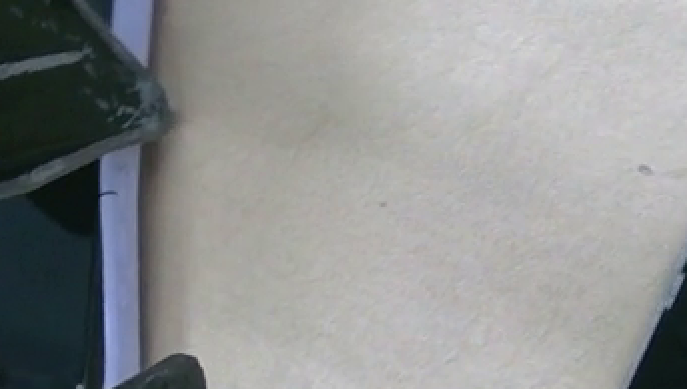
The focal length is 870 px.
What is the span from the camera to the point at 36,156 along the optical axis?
20.4cm

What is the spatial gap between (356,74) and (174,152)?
0.060 metres

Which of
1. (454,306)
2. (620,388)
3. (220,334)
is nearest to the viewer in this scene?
(620,388)

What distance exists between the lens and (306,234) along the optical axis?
0.774ft

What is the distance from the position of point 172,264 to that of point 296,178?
0.151 feet

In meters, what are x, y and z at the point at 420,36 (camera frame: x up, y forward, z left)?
(0.040, 0.227, -0.020)

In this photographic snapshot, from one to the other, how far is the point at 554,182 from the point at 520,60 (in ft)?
0.103

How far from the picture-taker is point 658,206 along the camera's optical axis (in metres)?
0.194

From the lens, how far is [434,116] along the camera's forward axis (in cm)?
22.3

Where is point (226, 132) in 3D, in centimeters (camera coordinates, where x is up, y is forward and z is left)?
(1.7, 25.1, 3.1)

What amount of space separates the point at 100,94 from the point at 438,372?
10.7cm

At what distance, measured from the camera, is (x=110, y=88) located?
0.745 feet

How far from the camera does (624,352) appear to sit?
194 millimetres

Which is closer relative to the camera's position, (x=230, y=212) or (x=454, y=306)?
(x=454, y=306)

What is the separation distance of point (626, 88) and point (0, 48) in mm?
138

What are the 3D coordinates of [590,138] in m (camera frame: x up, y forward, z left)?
(0.013, 0.204, -0.059)

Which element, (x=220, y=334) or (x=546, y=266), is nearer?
(x=546, y=266)

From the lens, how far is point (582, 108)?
8.08 inches

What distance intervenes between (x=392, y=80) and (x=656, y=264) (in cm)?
8.2

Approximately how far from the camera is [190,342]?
250 millimetres

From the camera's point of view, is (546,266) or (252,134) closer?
(546,266)

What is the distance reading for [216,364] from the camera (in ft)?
0.803

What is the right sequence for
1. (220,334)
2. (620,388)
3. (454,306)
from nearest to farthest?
(620,388) < (454,306) < (220,334)
